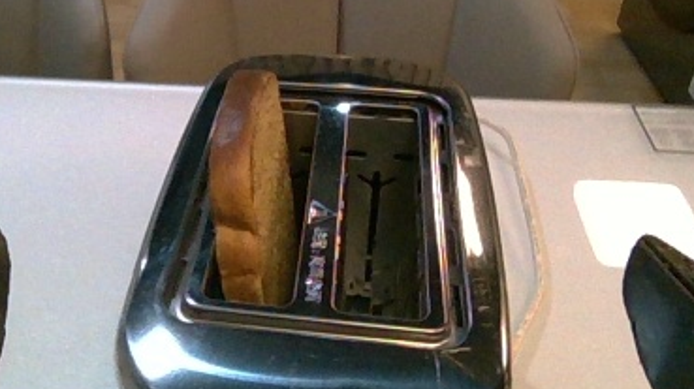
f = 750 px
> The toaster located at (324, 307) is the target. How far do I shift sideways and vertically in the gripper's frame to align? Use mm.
right 19 millimeters and down 150 millimeters
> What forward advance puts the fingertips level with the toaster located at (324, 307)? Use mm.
135 millimeters
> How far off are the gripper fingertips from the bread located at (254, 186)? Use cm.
21.8 centimeters
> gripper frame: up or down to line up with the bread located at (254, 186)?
down
